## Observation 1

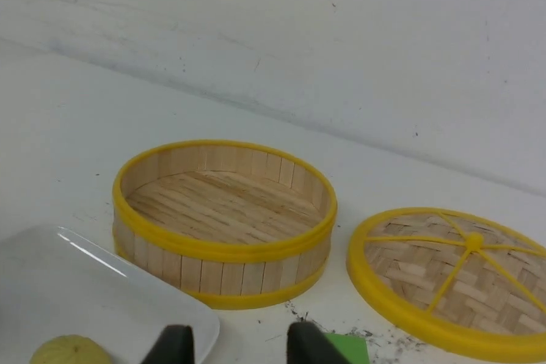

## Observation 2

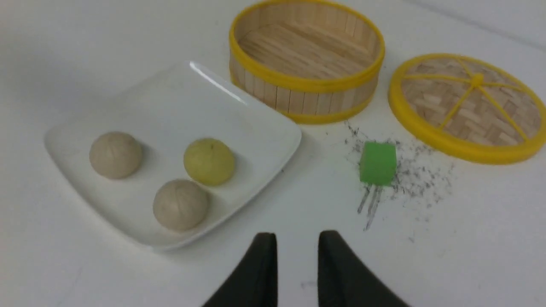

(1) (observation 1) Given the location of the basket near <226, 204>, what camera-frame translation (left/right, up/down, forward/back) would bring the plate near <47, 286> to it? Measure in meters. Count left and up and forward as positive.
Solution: -0.160, +0.076, +0.101
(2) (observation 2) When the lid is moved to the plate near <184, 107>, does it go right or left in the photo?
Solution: left
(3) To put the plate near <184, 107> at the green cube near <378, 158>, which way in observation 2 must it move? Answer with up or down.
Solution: down
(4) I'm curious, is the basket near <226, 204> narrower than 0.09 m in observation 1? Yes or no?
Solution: No
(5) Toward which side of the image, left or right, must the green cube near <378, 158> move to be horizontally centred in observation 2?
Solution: left
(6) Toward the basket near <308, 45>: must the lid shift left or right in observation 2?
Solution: left
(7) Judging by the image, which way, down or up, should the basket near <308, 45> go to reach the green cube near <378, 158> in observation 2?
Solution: down
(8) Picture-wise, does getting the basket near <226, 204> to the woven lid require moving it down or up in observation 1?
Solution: down
